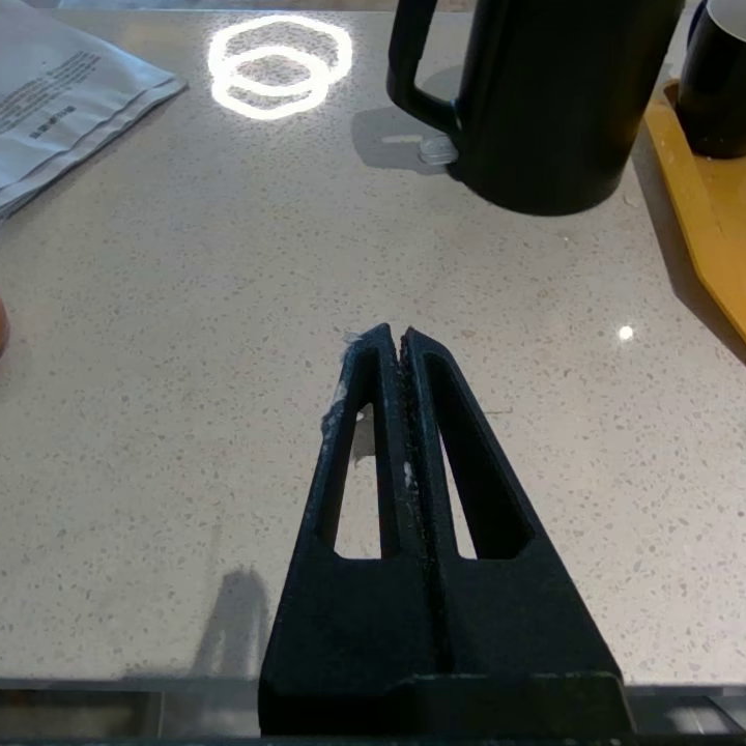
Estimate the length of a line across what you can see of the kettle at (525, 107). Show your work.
Real span: about 16.1 cm
Endpoints: (401, 107), (644, 107)
Span in pixels = 644 - 401 = 243 px
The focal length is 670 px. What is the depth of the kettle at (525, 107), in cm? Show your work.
Depth = focal length * real span / span in pixels = 670 * 16.1 / 243 = 44.4 cm
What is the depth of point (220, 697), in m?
0.32
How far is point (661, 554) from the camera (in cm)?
35.5
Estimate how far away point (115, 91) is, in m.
0.57
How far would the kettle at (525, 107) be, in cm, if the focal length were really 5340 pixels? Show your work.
Depth = focal length * real span / span in pixels = 5340 * 16.1 / 243 = 353.8 cm
